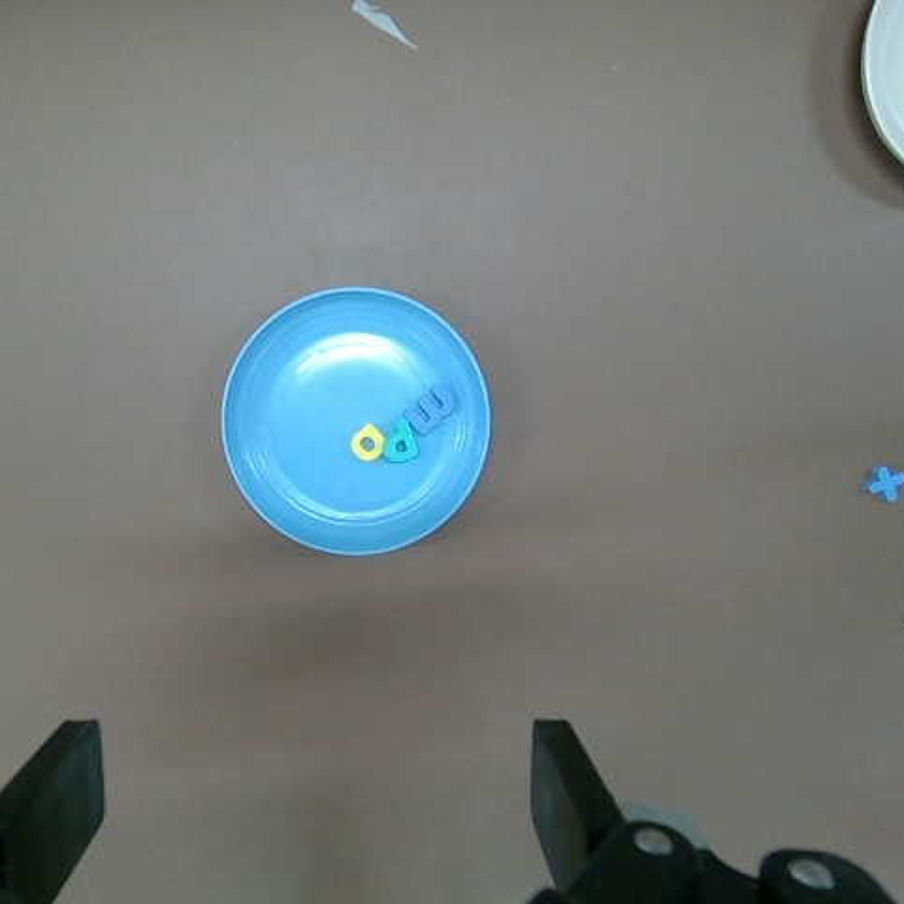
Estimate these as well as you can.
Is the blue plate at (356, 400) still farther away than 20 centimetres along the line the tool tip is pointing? Yes
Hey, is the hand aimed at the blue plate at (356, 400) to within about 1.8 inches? No
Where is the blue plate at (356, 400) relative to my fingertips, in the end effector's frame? 0.3 centimetres right, 7.3 centimetres up, 39.9 centimetres forward
